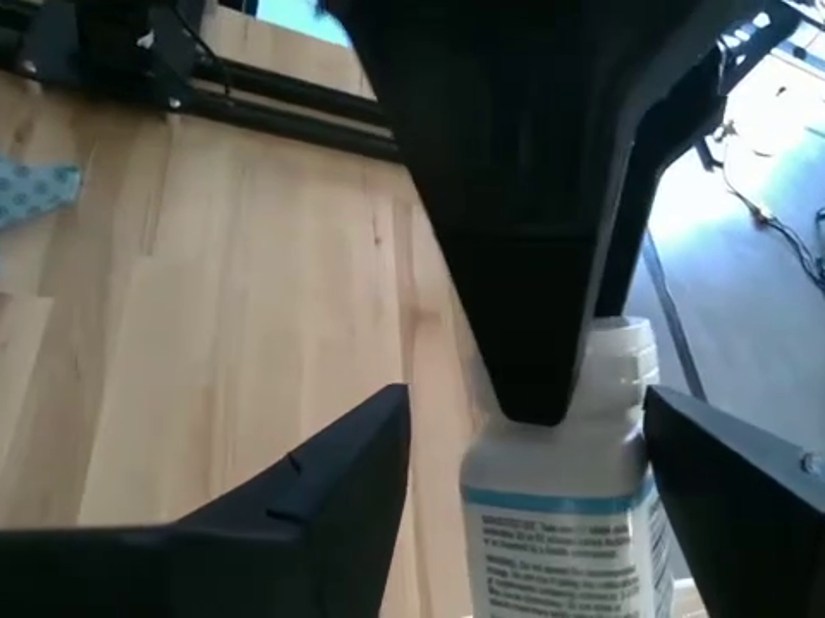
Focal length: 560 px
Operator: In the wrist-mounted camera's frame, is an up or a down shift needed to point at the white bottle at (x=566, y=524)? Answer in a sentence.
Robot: Shift down, then it points at the white bottle.
